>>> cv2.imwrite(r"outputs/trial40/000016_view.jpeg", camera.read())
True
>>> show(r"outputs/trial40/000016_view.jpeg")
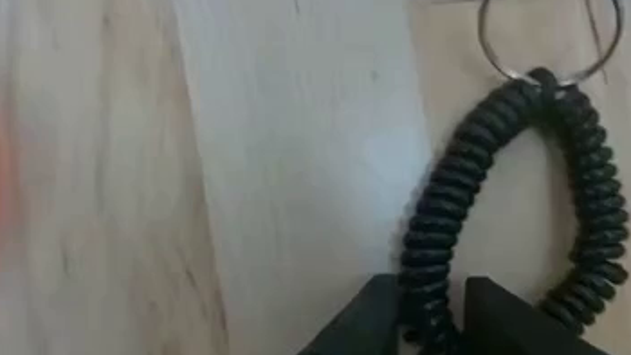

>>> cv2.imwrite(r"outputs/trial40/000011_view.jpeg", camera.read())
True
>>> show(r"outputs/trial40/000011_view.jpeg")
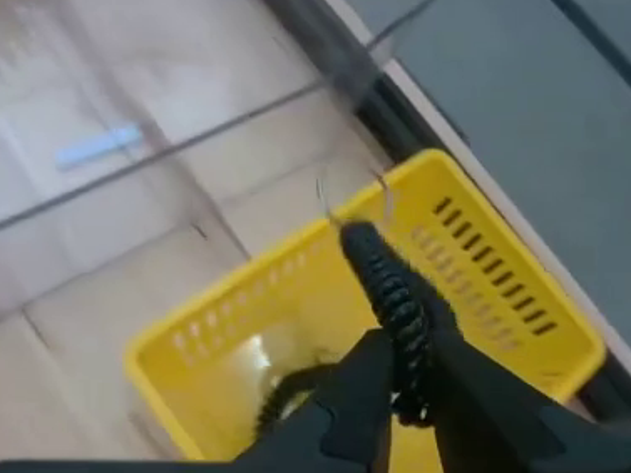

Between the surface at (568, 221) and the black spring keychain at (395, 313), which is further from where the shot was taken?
The surface at (568, 221)
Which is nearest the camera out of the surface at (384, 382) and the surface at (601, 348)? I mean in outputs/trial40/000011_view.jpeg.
The surface at (384, 382)
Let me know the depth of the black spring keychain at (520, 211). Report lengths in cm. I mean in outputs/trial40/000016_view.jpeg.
11.1 cm
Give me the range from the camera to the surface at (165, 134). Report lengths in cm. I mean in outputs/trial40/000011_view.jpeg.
27.6 cm
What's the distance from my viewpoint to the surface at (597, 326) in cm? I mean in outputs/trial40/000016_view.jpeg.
11.0 cm
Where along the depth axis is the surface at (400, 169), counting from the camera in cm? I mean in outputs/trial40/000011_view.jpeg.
22.5 cm
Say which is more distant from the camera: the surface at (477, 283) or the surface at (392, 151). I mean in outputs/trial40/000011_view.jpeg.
The surface at (392, 151)
